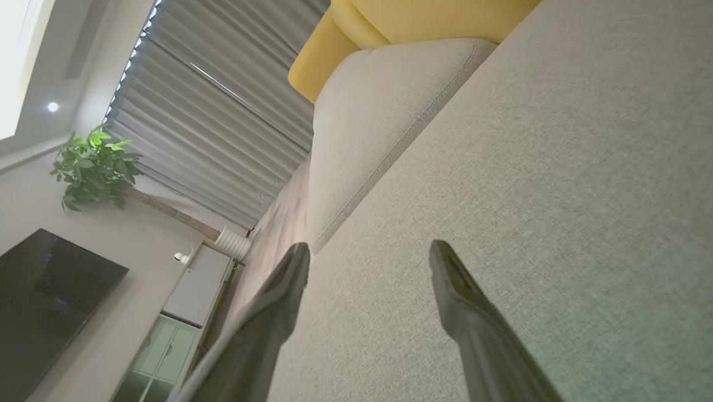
Query: How far from the camera would you say point (123, 294) is?
A: 2ft
B: 4ft
C: 17ft
D: 8ft
Result: D
Query: Please compare point (277, 336) and point (342, 84) and say which is nearer to the camera.
A: point (277, 336)
B: point (342, 84)
Result: A
Query: Which object, point (368, 78) or point (177, 246), has more distance to the camera?
A: point (368, 78)
B: point (177, 246)
Result: B
Query: Which one's further back, point (99, 17) or point (386, 23)?
A: point (99, 17)
B: point (386, 23)
Result: A
Query: what is distance between point (123, 294) and point (99, 17)
A: 9ft
B: 4ft
Result: A
Query: What's the straight distance from point (277, 336) over to point (368, 78)?
A: 3ft
B: 7ft
C: 16ft
Result: A
